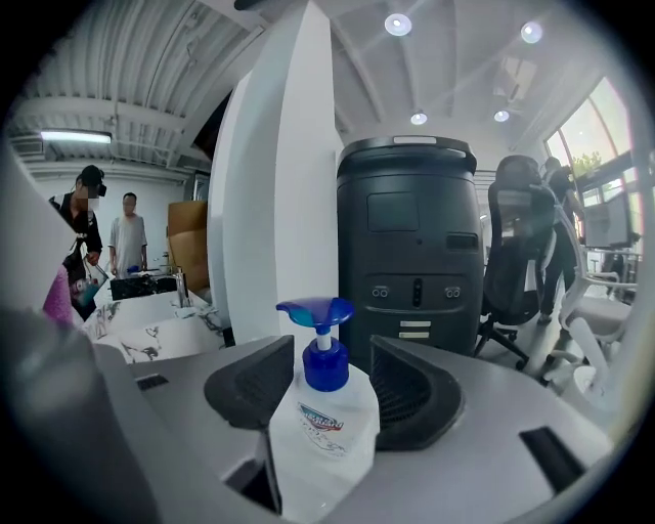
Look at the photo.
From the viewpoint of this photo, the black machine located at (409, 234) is 42.6 cm away.
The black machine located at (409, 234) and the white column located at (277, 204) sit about 37.4 cm from each other.
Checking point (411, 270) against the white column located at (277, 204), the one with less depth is the white column located at (277, 204).
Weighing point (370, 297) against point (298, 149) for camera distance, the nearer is point (298, 149).
